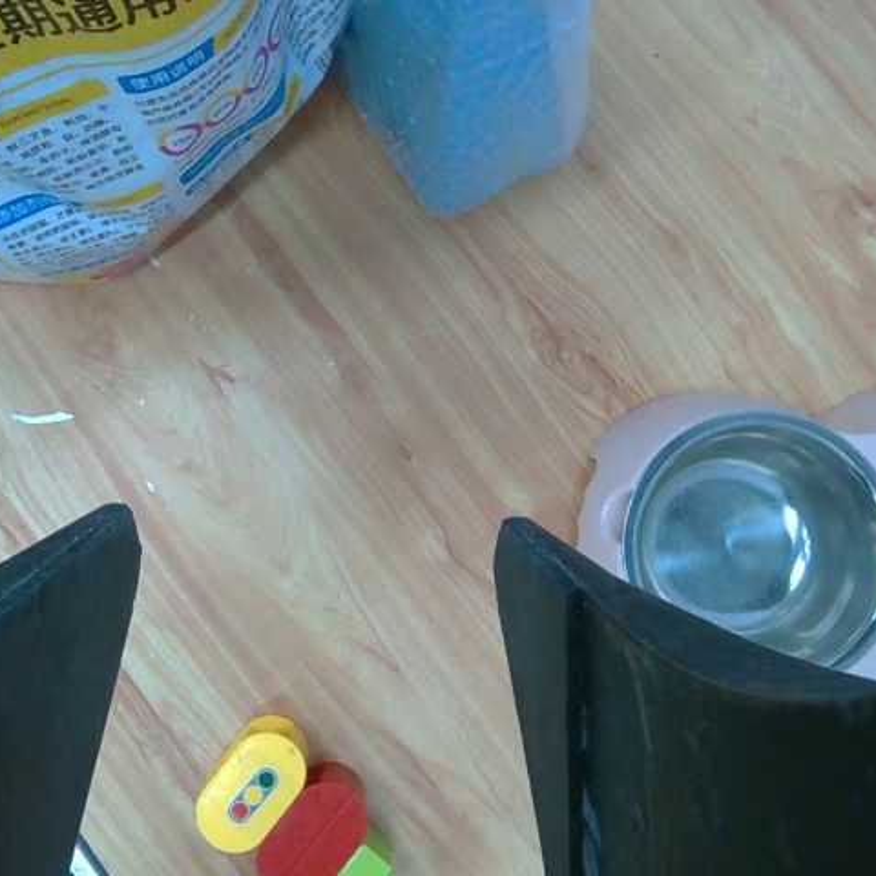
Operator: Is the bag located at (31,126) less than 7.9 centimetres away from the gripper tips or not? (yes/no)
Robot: No.
